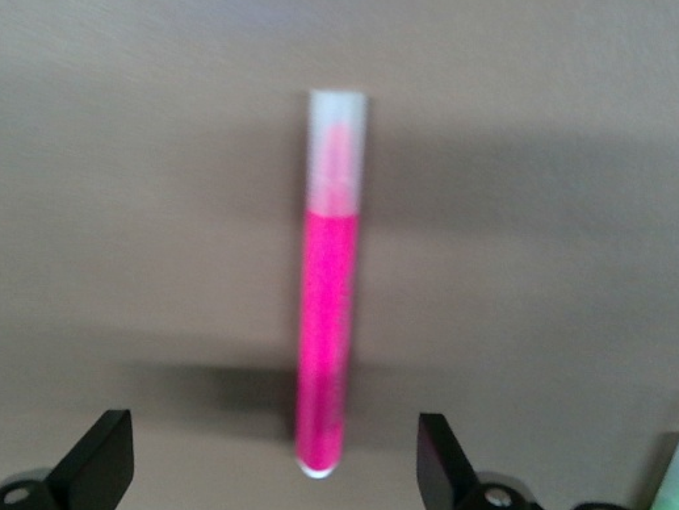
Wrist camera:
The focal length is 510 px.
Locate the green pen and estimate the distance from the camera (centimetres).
I can't tell, because I don't see any green pen.
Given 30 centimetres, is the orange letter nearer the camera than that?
The camera can't see the orange letter from here.
